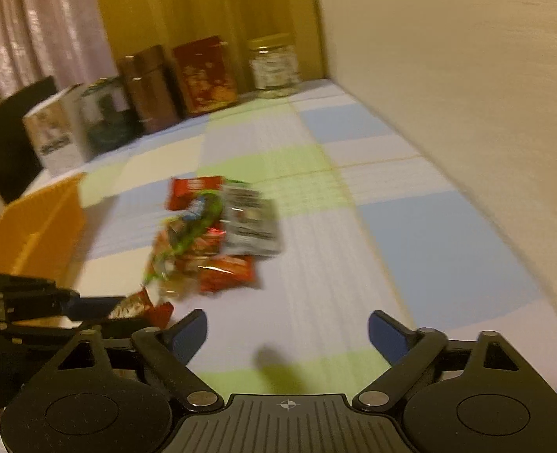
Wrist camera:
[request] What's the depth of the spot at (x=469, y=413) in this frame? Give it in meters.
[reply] 0.042 m.
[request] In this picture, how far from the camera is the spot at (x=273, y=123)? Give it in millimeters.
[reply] 479 mm.
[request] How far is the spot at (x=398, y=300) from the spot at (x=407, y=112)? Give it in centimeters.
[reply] 27.1 cm.
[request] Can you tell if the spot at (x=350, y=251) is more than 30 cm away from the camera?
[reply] No.
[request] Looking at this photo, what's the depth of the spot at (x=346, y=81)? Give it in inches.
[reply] 21.6 in.
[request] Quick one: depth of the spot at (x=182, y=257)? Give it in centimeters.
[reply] 24.1 cm.
